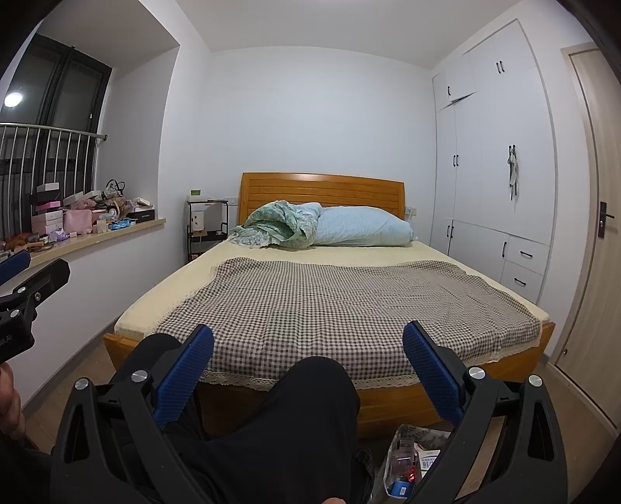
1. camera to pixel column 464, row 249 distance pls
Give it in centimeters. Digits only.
193.7
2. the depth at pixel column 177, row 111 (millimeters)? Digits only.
1667
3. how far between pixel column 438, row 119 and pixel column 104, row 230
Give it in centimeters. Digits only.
335.3
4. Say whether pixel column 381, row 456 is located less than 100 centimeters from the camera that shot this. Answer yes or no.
yes
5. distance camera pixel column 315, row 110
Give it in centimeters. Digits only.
221.7
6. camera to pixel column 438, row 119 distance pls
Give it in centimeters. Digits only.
218.7
